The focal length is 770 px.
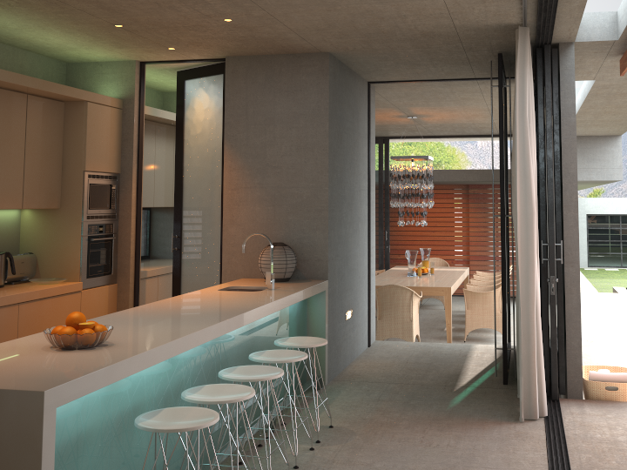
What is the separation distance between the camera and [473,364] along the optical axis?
7.72 meters

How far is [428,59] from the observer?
716cm

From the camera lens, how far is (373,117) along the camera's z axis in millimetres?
8862

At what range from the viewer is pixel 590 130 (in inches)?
563

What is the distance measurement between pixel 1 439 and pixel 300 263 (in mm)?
4135

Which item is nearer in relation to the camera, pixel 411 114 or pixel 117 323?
pixel 117 323

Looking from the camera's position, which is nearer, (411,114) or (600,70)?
(600,70)

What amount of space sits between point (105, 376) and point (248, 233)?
12.5 feet

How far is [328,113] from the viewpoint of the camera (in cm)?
688

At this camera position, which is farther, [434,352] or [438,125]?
[438,125]

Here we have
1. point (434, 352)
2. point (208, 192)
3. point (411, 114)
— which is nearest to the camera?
point (208, 192)

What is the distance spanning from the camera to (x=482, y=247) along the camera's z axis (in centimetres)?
1897

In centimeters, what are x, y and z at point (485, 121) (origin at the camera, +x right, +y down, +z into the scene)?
(290, -190, 1271)

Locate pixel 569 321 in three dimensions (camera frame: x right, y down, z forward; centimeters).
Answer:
(212, 72, 640)

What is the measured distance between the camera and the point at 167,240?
960 cm

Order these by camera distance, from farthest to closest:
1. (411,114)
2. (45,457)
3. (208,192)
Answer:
(411,114) > (208,192) > (45,457)

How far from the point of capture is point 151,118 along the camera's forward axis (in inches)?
327

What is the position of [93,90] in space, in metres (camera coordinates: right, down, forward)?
(-2.13, -1.41, 7.50)

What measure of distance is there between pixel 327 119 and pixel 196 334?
3144 mm

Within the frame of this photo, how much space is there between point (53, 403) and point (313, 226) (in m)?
4.10

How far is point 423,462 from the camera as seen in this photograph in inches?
193

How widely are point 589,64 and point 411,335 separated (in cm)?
407

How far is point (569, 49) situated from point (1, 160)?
472 centimetres
